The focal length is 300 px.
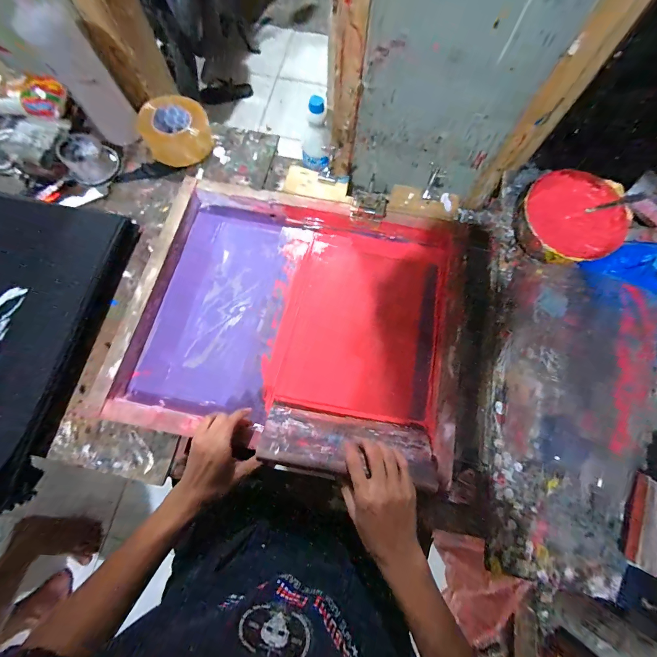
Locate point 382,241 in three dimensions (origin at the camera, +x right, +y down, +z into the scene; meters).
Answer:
(0.103, -0.164, 0.559)

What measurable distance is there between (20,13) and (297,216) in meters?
0.49

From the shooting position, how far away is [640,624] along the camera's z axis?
47.5 cm

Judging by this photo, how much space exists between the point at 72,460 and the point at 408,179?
2.749 ft

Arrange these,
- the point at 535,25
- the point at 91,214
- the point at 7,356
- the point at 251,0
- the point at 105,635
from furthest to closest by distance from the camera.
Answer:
the point at 251,0
the point at 91,214
the point at 7,356
the point at 535,25
the point at 105,635

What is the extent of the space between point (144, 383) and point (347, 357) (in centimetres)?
34.0

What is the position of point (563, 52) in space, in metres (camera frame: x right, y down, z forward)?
(0.348, -0.408, 0.438)

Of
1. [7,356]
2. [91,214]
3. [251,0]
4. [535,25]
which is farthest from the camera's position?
[251,0]

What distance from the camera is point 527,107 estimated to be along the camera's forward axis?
1.663ft

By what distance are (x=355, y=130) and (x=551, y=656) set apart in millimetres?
1105

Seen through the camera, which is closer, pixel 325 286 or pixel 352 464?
pixel 352 464

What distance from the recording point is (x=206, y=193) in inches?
22.44

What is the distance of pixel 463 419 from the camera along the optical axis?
52.2cm

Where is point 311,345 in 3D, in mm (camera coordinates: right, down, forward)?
(-30, 30, 526)

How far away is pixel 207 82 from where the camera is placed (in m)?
1.36

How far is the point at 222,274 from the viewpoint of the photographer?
548 mm

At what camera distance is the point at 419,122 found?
0.58m

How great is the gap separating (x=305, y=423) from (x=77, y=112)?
731 millimetres

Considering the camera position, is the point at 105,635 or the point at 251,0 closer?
the point at 105,635

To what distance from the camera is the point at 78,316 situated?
0.51m

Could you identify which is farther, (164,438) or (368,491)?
(164,438)

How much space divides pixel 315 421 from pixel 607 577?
461 mm

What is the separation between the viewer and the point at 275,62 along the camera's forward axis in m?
1.48
